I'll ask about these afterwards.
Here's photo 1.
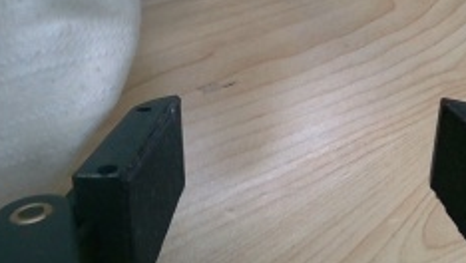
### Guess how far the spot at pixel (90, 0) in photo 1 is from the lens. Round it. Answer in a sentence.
The depth of the spot at pixel (90, 0) in photo 1 is 4 inches.

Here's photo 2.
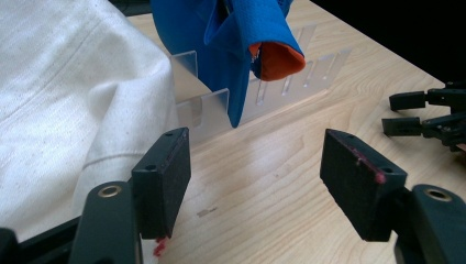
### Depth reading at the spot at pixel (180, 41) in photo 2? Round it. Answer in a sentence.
The range from the camera to the spot at pixel (180, 41) in photo 2 is 10 inches.

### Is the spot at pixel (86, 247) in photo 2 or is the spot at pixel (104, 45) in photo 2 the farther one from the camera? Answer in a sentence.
Depth comparison of the spot at pixel (86, 247) in photo 2 and the spot at pixel (104, 45) in photo 2: the farther is the spot at pixel (104, 45) in photo 2.

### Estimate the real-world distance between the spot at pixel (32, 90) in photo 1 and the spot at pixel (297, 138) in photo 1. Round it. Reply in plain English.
Straight-line distance, the spot at pixel (32, 90) in photo 1 to the spot at pixel (297, 138) in photo 1: 5 inches.

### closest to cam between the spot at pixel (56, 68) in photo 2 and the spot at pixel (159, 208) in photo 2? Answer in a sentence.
Comparing how far the spot at pixel (56, 68) in photo 2 and the spot at pixel (159, 208) in photo 2 are from the camera, the nearer is the spot at pixel (159, 208) in photo 2.

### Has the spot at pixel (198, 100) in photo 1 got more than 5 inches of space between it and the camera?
yep

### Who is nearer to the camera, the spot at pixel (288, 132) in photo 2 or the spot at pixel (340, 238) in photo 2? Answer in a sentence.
Between the spot at pixel (288, 132) in photo 2 and the spot at pixel (340, 238) in photo 2, the lens is nearest to the spot at pixel (340, 238) in photo 2.

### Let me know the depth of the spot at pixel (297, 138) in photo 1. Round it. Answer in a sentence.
Looking through the camera, the spot at pixel (297, 138) in photo 1 is about 8 inches away.

